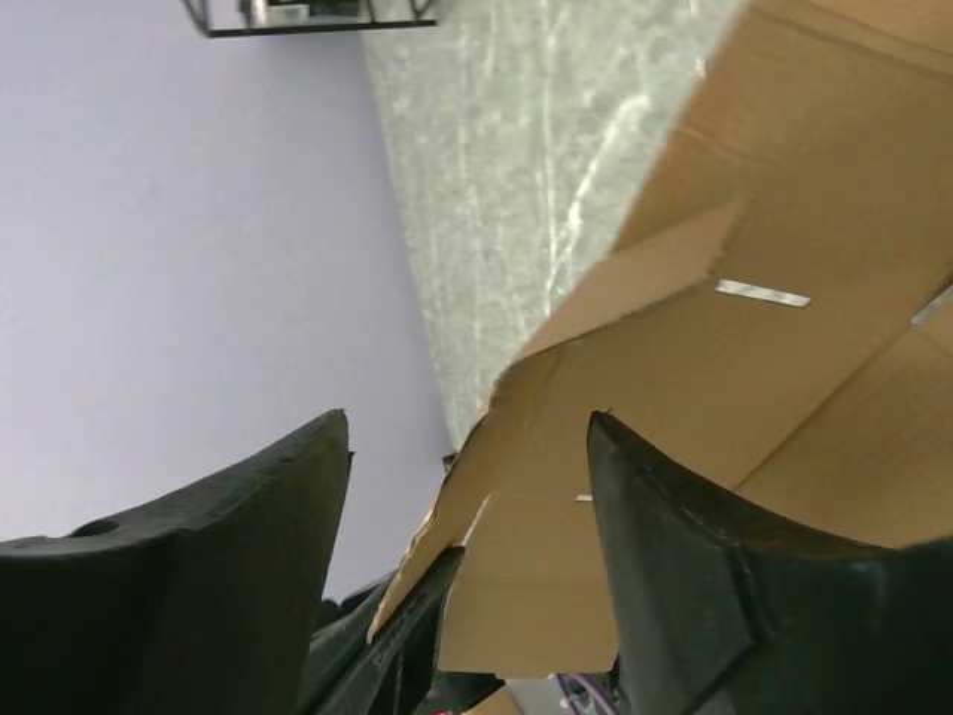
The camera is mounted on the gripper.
> Give the distance from the end effector fingertips to the box at <763, 323>. (Unit: mm)
93 mm
